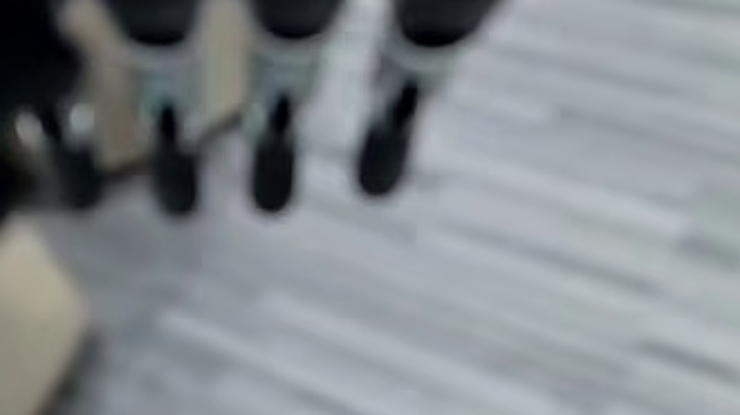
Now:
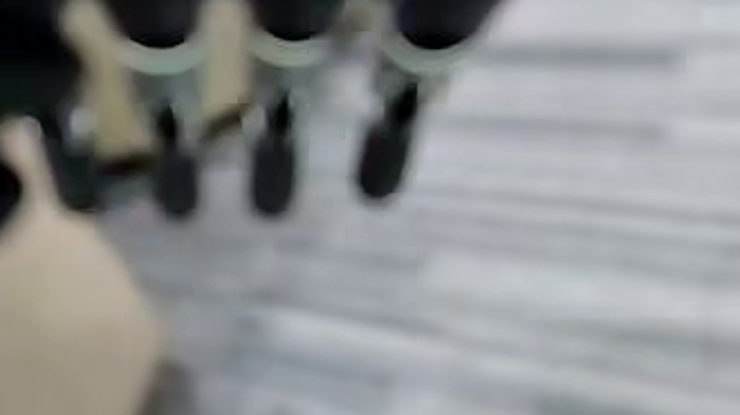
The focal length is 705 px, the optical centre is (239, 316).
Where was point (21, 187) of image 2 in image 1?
on the gripper
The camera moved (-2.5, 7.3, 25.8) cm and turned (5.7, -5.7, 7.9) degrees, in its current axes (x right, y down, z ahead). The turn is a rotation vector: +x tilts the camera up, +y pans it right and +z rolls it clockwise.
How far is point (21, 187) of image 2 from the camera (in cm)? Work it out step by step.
Match in image 1: it moves with the camera, so can't triangulate
Depth ≈ 6.7 cm
